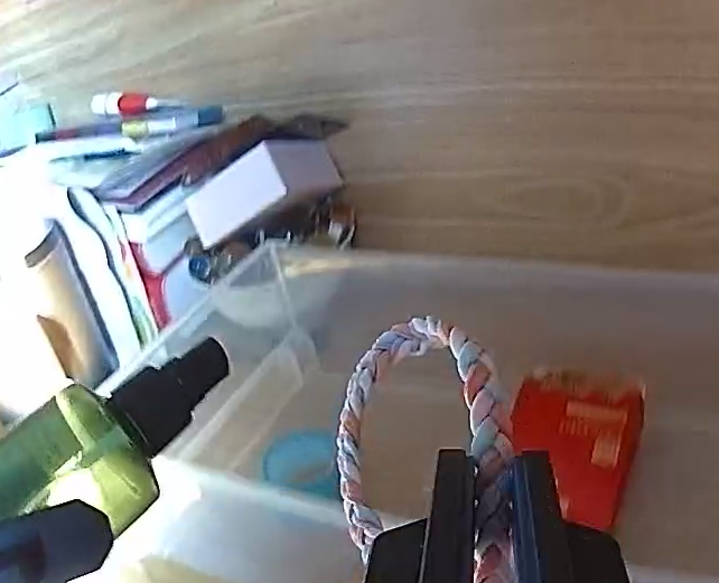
I'd like the distance from the camera to the spot at (58, 430). Give it in m. Digits only.
0.161
Estimate how far from the lens the spot at (500, 502) is. Give it in m. Digits only.
0.115
Need depth of the spot at (113, 228) from the camera. Give it in m. Digits only.
0.413
By what amount is the spot at (483, 163) deeper than the spot at (76, 560)? Give it in m. Digits only.
0.266
Give the depth of the spot at (8, 262) relative to the camera. Give it in m. Digits only.
0.345
From this vantage point, how far off is the spot at (72, 419)? Give it in m. Digits only.
0.163
I need the actual distance from the spot at (72, 419) to the spot at (58, 430), not the on-screen one. Give it in m. Digits only.
0.005
